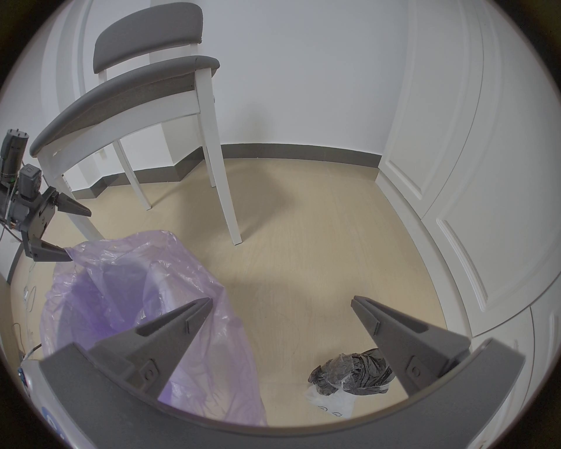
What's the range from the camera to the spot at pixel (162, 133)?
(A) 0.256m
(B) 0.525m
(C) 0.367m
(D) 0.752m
B
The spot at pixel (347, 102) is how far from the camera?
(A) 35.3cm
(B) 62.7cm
B
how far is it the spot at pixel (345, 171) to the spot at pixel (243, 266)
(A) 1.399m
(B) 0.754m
B
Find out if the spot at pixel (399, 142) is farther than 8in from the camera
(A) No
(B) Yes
B
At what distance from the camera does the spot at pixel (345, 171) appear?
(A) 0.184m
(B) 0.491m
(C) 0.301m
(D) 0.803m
D
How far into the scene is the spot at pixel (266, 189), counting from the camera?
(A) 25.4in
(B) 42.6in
A
